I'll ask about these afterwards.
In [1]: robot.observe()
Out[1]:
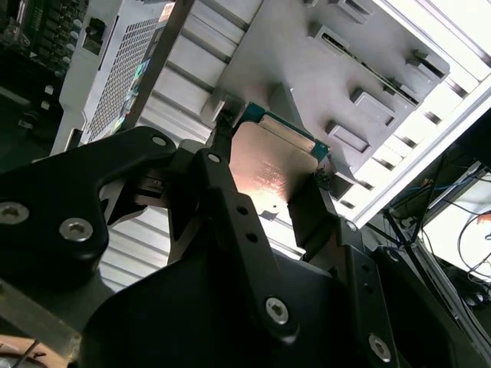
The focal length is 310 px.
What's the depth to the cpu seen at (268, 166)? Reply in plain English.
Approximately 14.5 centimeters.
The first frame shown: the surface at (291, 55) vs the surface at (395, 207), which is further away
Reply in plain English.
Looks like the surface at (395, 207).
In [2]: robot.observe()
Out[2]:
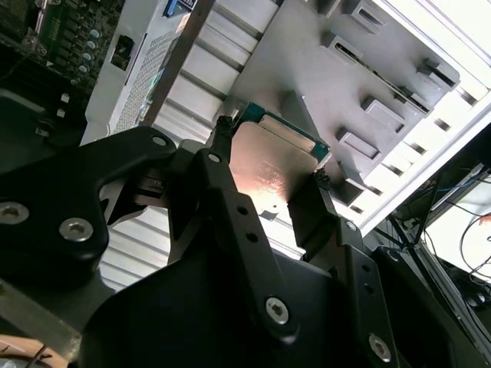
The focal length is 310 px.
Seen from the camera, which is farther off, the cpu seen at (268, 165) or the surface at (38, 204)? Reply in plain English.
My answer is the cpu seen at (268, 165).
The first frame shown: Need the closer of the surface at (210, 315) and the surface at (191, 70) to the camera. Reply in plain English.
Should be the surface at (210, 315).
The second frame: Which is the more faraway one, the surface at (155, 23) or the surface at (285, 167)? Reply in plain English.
The surface at (155, 23) is farther.
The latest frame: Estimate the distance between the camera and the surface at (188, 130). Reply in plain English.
Somewhere near 39.2 centimeters.
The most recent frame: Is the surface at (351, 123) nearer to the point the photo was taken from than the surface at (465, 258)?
Yes.
